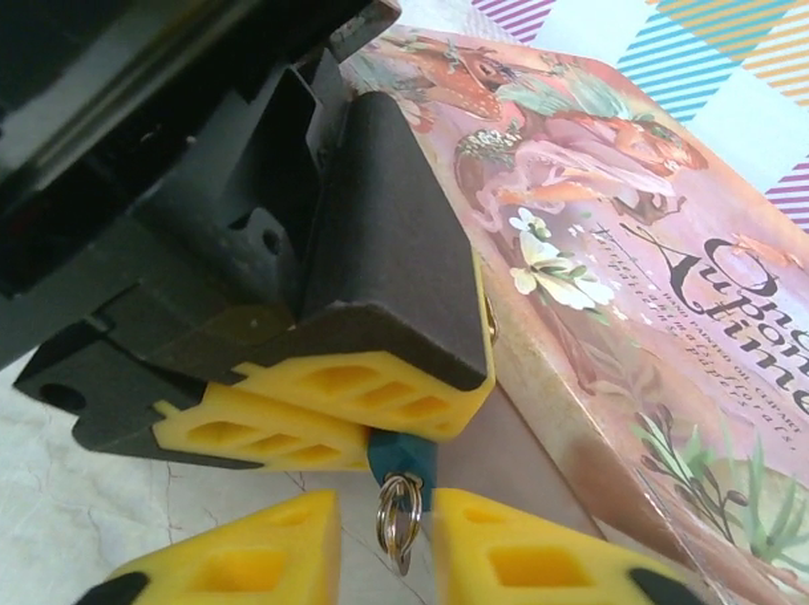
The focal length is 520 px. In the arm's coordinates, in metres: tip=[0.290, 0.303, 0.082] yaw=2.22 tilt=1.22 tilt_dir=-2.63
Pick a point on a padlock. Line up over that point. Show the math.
Padlock: pixel (400, 457)
Going straight down, the gripper lands at: (370, 533)
Error right in the image: about 0.003 m
Error up in the image: about 0.012 m
Image right, in the arm's axes = (cos(yaw), sin(yaw)) = (cos(2.22), sin(2.22)) = (-0.605, 0.797)
Image up, in the arm's axes = (-sin(yaw), cos(yaw)) = (-0.797, -0.605)
Move = error right * image right + error up * image up = 0.003 * (-0.605, 0.797) + 0.012 * (-0.797, -0.605) = (-0.011, -0.005) m
Target = tip + move = (0.290, 0.303) + (-0.011, -0.005) = (0.279, 0.298) m
Distance to move = sqrt((-0.011)^2 + (-0.005)^2) = 0.012 m
Already lined up (within 0.02 m)? 0.012 < 0.02, so yes
